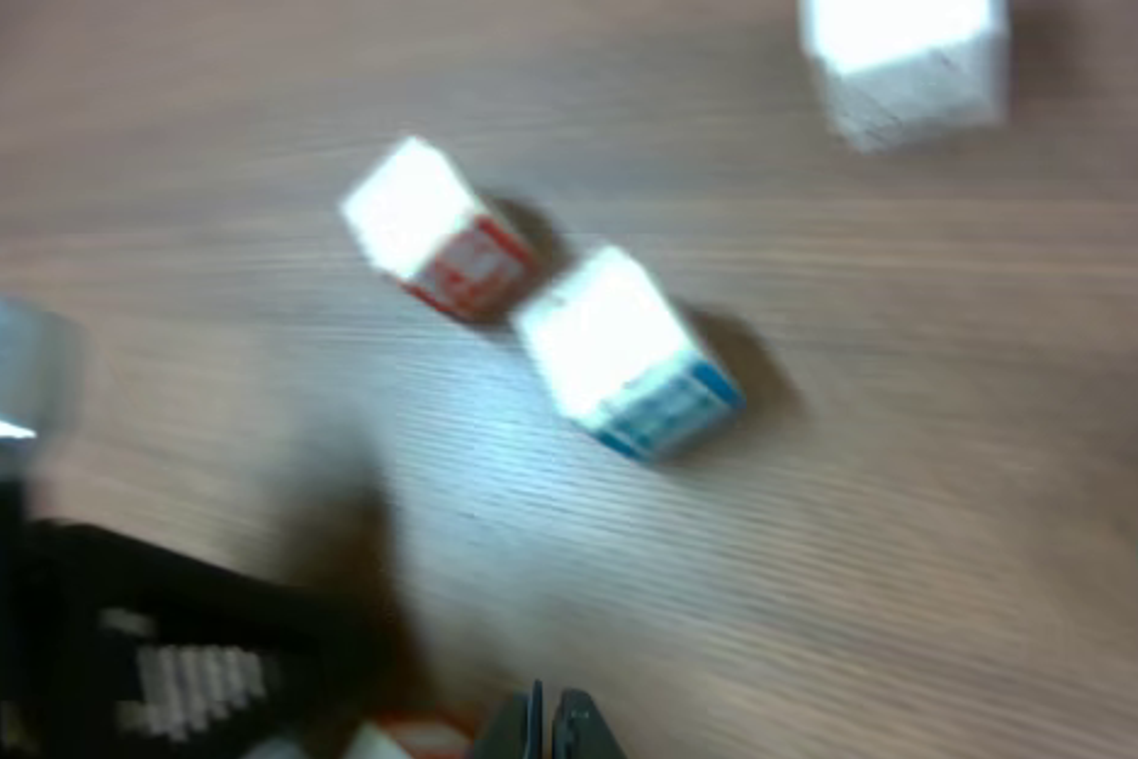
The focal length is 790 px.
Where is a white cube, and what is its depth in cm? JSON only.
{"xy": [910, 52], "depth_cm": 15.2}
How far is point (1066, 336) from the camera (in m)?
0.152
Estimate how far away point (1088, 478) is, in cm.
14.5
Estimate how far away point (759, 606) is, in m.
0.168
